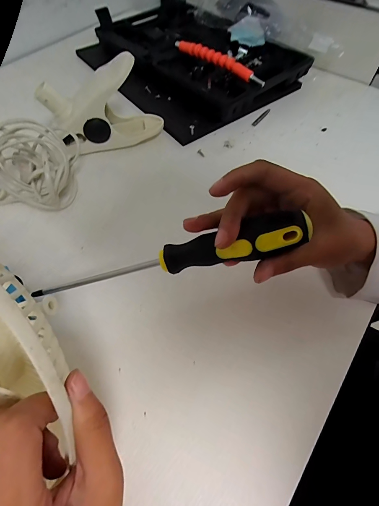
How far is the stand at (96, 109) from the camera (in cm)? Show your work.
Edge pixels: (34, 97), (134, 59)
Real size ≈ 13.5 cm
Size in pixels = √((134 - 34)² + (97 - 59)²) = 107 px
Focal length ≈ 280 px
Depth = focal length × real size / size in pixels = 280 × 13.5 / 107 = 35.3 cm
